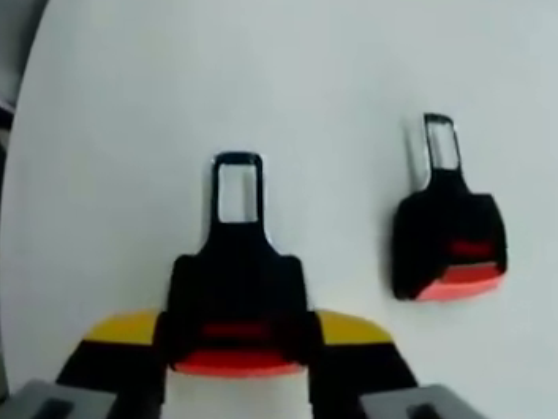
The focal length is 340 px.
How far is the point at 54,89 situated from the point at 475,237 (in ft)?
0.703

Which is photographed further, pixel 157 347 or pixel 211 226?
pixel 211 226

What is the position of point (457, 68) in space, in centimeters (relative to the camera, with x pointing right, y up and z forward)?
(11.5, 8.1, 17.4)

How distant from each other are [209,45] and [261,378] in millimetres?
161

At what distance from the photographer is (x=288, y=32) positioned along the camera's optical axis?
16.4 centimetres

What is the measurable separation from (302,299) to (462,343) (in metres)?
0.093

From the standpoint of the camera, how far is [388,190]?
5.93 inches

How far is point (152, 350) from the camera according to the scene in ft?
0.262

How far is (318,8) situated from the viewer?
17.1 centimetres

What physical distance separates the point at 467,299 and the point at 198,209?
13.7 centimetres

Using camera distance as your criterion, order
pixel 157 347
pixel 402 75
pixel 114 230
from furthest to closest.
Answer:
1. pixel 402 75
2. pixel 114 230
3. pixel 157 347

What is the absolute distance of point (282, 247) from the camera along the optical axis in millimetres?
139

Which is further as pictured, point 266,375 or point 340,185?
point 340,185

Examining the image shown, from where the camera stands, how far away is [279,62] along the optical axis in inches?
6.24

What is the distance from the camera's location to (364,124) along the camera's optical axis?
157 millimetres

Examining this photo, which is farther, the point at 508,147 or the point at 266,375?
the point at 508,147

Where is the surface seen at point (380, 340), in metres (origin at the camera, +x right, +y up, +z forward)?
(0.031, -0.039, 0.091)

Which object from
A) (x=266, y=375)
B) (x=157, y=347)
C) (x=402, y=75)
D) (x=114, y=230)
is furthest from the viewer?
(x=402, y=75)

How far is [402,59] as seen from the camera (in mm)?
169

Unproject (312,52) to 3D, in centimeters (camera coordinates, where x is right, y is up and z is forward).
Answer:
(2.0, 8.1, 16.2)

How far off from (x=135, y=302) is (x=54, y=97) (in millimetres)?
115

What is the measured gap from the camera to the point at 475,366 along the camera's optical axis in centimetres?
13.8

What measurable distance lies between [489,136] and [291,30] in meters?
0.130
